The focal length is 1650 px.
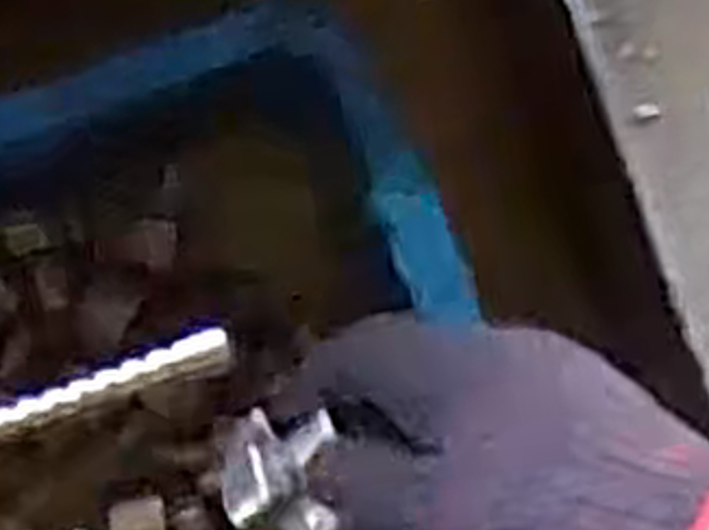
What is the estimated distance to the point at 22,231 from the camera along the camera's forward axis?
0.687m

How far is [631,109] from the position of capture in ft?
1.973

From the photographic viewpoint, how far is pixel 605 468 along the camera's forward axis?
46.9cm

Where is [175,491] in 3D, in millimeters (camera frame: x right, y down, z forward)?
(-76, 96, 692)

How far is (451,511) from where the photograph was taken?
19.26 inches

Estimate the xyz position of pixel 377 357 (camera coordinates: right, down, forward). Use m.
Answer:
(0.007, 0.030, 0.533)

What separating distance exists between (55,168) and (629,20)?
9.45 inches

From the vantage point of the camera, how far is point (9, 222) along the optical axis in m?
0.686

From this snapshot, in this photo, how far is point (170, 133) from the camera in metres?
0.694

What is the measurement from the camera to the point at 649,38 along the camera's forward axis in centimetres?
60.1

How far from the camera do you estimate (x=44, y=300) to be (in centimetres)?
69.0

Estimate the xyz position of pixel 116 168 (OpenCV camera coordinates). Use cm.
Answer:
(-10.0, -4.1, 69.1)

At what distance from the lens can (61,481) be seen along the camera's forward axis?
0.691 metres
